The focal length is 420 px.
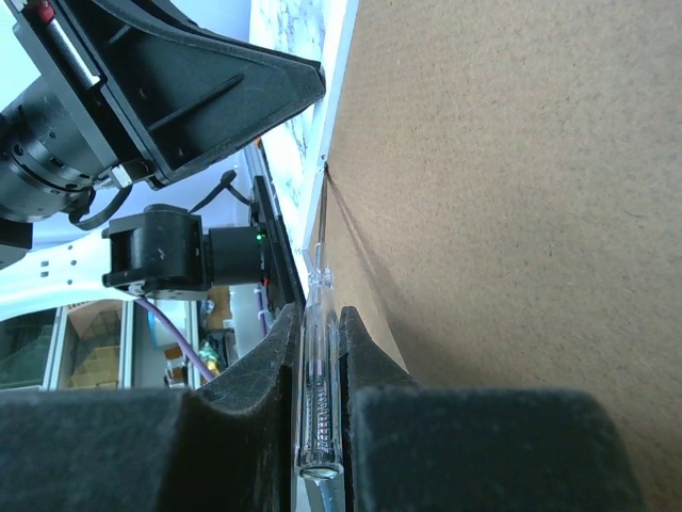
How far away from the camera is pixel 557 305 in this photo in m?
0.08

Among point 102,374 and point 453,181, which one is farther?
point 102,374

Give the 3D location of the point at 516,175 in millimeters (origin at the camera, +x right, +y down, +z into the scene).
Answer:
(37, -18, 90)

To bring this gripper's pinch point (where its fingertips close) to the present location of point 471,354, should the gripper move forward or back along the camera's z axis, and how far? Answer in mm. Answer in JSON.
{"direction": "back", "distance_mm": 37}

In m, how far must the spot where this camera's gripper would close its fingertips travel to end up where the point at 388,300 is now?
0.03

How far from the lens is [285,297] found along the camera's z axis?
38.0 centimetres

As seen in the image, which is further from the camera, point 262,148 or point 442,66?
point 262,148

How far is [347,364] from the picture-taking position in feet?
0.30

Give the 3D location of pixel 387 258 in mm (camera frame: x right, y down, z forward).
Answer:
(16, 0, 158)

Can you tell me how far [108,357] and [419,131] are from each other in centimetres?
266.8

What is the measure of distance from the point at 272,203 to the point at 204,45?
0.928ft

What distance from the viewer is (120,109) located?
18.3 centimetres

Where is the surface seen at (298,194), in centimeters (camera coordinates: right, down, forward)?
(-3.7, -5.2, 33.8)

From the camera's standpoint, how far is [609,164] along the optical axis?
71 mm

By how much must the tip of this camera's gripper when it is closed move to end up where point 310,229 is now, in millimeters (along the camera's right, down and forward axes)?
(-13, -36, 89)

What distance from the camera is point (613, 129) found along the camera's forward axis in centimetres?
6.9

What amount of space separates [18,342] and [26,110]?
285.0 centimetres

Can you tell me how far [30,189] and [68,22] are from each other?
0.10 meters

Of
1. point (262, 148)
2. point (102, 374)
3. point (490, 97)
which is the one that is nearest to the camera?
point (490, 97)

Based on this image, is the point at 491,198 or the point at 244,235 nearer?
the point at 491,198

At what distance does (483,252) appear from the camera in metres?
0.10

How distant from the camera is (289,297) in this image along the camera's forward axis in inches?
15.01

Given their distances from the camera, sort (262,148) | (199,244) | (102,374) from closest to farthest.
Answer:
(199,244) → (262,148) → (102,374)

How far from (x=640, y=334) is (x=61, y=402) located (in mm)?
80

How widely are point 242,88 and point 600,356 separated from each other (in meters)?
0.17

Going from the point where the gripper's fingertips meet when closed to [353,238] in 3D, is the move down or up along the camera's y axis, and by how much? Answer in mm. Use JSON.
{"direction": "up", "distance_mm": 29}

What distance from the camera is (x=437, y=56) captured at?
4.47 inches
